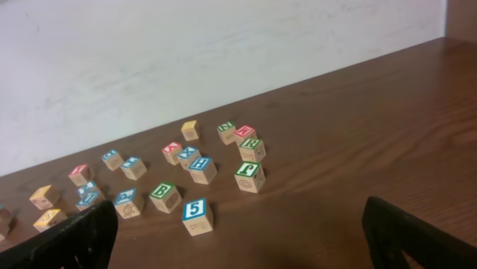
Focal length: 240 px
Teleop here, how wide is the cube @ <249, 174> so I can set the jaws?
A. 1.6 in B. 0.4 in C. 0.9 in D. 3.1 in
A.
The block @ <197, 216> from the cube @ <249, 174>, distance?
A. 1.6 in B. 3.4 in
B.
